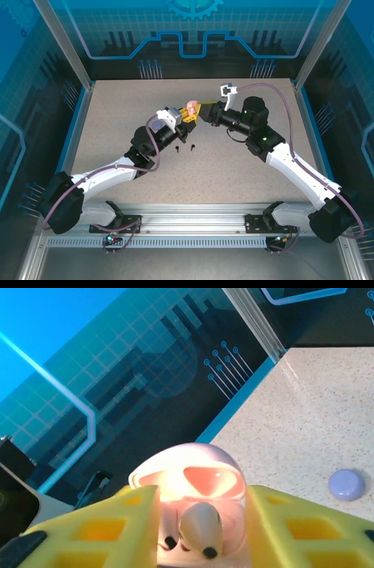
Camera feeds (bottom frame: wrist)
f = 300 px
**Question:** Side of the small round lilac case @ (x=347, y=484) with respect to the end effector: left or right?
**Answer:** right

